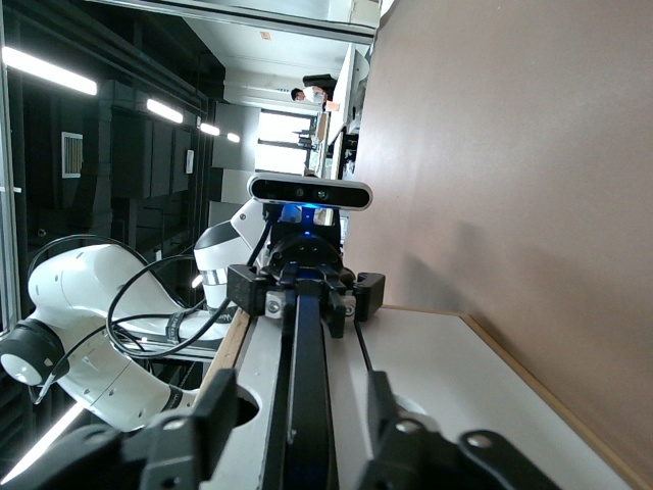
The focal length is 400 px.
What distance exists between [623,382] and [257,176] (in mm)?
288

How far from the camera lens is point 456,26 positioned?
0.495m

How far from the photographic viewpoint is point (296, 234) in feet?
1.182

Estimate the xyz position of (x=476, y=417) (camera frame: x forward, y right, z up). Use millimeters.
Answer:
(198, 75, -86)

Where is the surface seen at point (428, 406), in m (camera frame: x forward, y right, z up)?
(0.202, 0.051, -0.082)

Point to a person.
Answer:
(317,90)

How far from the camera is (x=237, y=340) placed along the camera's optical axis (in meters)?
0.248

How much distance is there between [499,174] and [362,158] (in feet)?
2.959

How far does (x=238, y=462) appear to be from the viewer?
150 millimetres

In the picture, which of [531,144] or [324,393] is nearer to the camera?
[324,393]

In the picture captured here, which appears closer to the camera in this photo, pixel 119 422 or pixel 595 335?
pixel 595 335

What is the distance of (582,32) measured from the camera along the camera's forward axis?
0.254 m

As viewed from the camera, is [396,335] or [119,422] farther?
[119,422]

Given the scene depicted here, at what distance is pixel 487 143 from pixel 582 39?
12.7cm

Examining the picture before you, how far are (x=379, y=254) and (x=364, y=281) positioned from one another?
50.0cm

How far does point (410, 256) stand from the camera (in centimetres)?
58.4

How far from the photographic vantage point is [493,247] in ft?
1.115

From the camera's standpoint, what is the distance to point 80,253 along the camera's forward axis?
536mm
